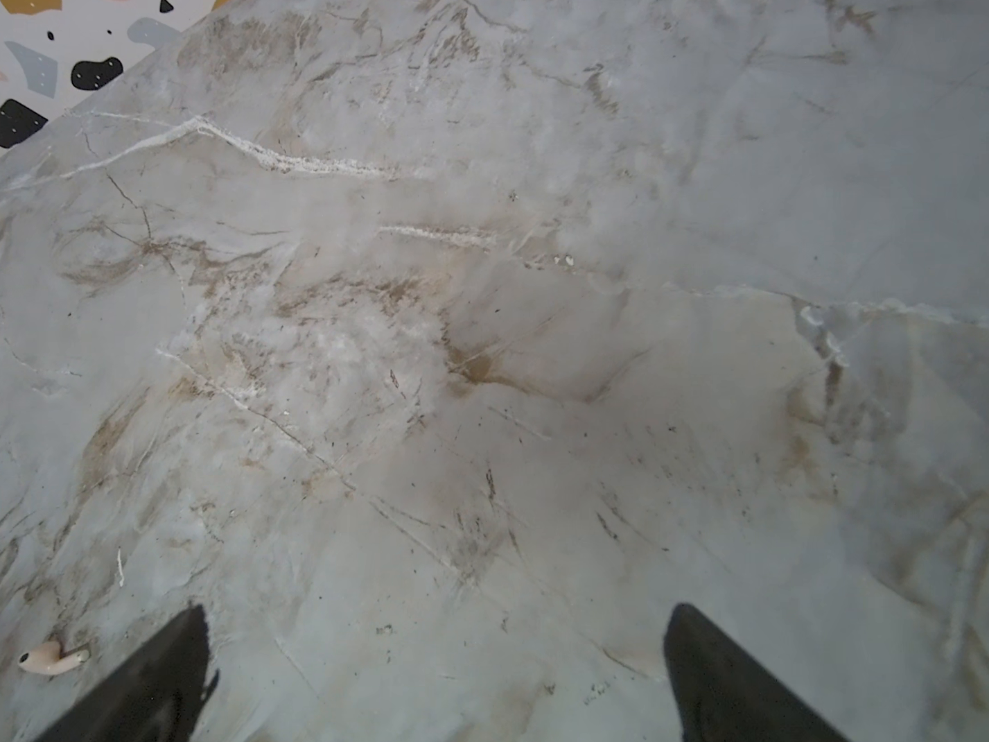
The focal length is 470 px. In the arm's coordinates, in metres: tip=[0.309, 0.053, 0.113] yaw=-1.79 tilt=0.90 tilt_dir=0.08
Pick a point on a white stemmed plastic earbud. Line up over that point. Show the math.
White stemmed plastic earbud: at (42, 659)
Spot straight below the gripper: (521, 597)
Offset right in the image ≈ -0.247 m
Offset up in the image ≈ -0.029 m
Image right, in the arm's axes = (cos(yaw), sin(yaw)) = (cos(-1.79), sin(-1.79)) = (-0.217, -0.976)
Image up, in the arm's axes = (-sin(yaw), cos(yaw)) = (0.976, -0.217)
Move = offset right × image right + offset up × image up = -0.247 × (-0.217, -0.976) + (-0.029) × (0.976, -0.217) = (0.025, 0.247) m
Target = tip + move = (0.309, 0.053) + (0.025, 0.247) = (0.334, 0.300) m
Distance to move = √(0.025² + 0.247²) = 0.248 m
Lined up already (within 0.02 m)? 0.248 ≥ 0.02, so no
